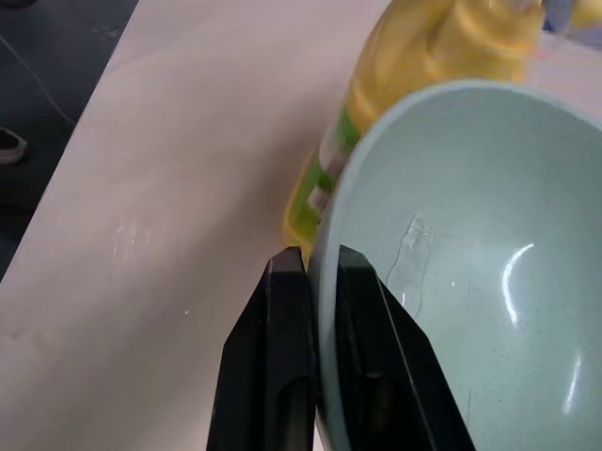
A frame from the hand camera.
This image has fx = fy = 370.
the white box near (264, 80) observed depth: no white box visible
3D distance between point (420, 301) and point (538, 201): 6 cm
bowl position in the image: (461, 255)
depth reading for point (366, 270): 7 cm
